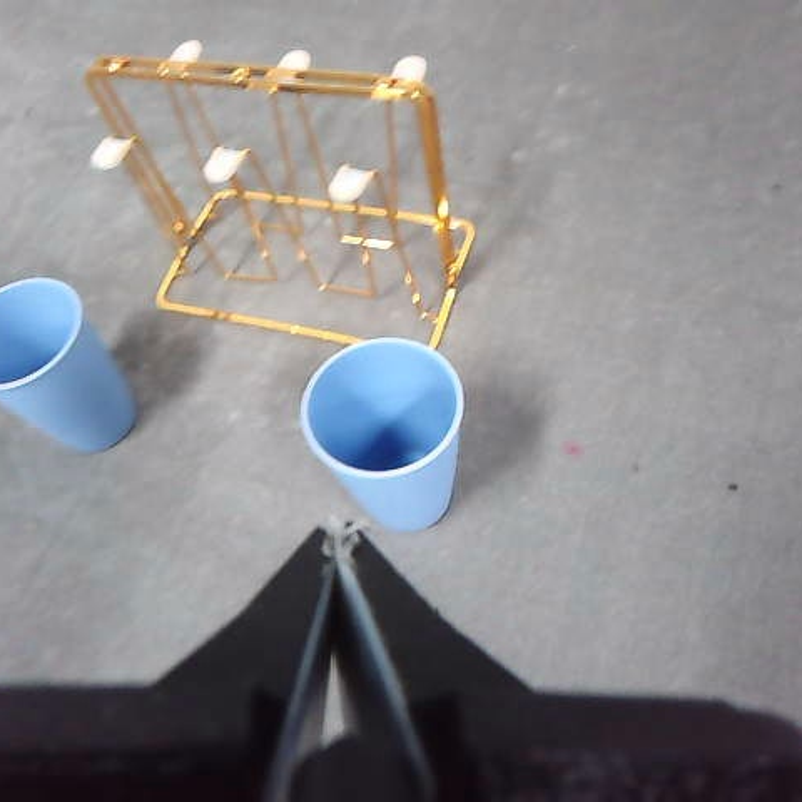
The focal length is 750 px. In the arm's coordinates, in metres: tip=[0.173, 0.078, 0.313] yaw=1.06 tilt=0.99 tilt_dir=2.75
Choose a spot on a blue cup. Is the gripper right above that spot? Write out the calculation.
Blue cup: pixel (27, 350)
Where the gripper would land: (438, 792)
Error right in the picture ~ -0.257 m
Error up in the picture ~ 0.263 m
Picture right, in the arm's axes = (cos(yaw), sin(yaw)) = (cos(1.06), sin(1.06)) = (0.489, 0.872)
Picture up, in the arm's axes = (-sin(yaw), cos(yaw)) = (-0.872, 0.489)
Move = error right * picture right + error up * picture up = -0.257 * (0.489, 0.872) + 0.263 * (-0.872, 0.489) = (-0.355, -0.095) m
Goal = tip + move = (0.173, 0.078) + (-0.355, -0.095) = (-0.182, -0.017) m
Length of the move = sqrt((-0.355)**2 + (-0.095)**2) = 0.367 m
Lined up (within 0.02 m)? 0.367 >= 0.02, so no
